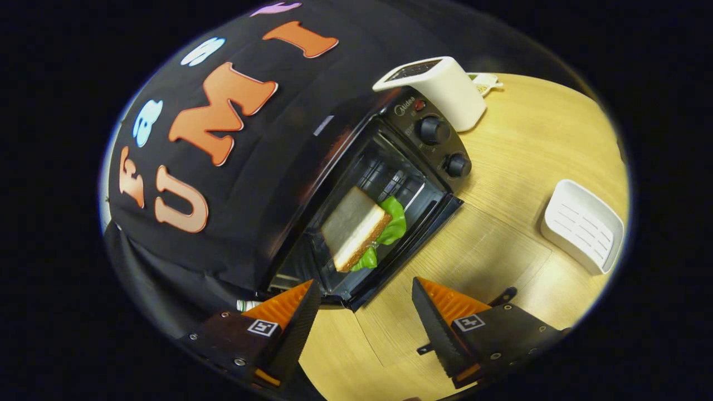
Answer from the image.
What is the depth value of the white boxy appliance at x=440, y=89, in centimeters? Roughly is fine. Write numbers in words.
Answer:
Twenty-one centimetres.
What's the camera-distance offset of the spot at x=401, y=275 beyond the black toaster oven at x=429, y=139, in centimeters? Roughly is fine. Write numbers in words.
Answer:
Eleven centimetres.
the depth at the spot at x=291, y=143, in centimeters? Roughly is fine. Write numbers in words.
Answer:
Fifty-three centimetres.
